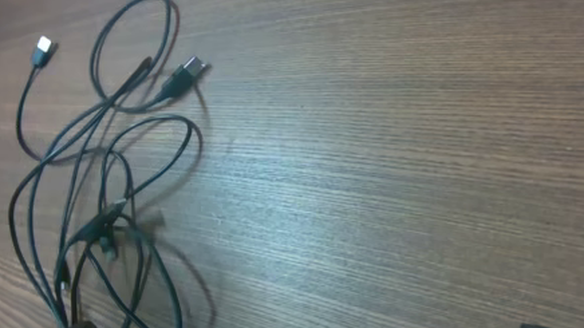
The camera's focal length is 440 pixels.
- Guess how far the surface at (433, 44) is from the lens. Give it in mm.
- Estimated at 264 mm.
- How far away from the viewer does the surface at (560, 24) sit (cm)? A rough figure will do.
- Maybe 23 cm.
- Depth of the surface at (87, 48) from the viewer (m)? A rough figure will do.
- It's roughly 0.46 m from the lens.
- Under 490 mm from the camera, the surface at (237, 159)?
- yes
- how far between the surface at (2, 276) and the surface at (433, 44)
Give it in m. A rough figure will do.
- That's roughly 0.43 m.
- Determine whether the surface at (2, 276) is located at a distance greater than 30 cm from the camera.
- yes
